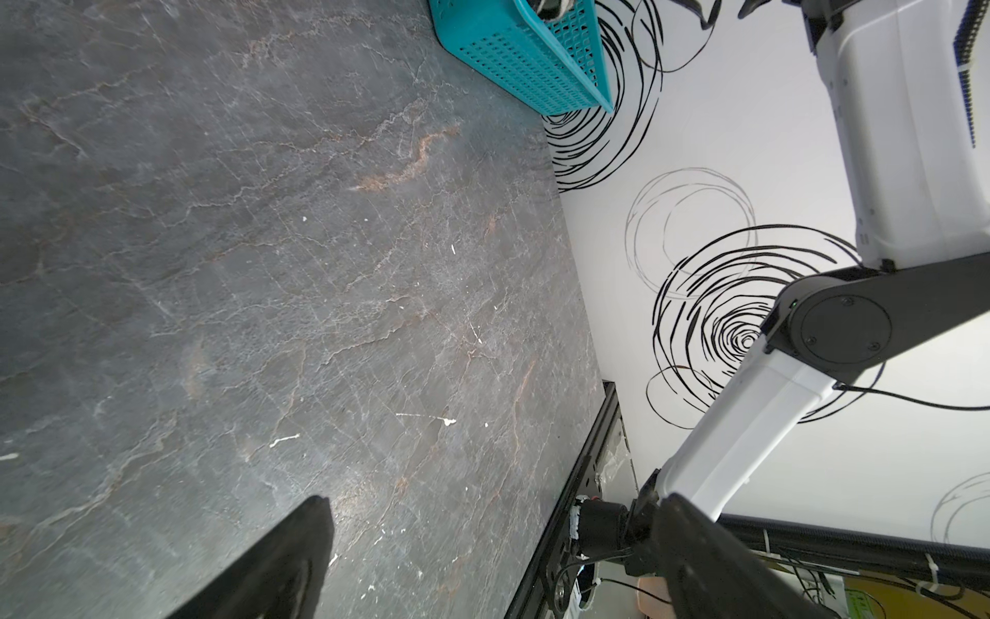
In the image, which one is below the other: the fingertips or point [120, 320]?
the fingertips
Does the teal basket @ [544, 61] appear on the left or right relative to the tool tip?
right
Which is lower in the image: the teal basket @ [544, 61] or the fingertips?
the fingertips
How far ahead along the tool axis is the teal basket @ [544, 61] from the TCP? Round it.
about 16 in
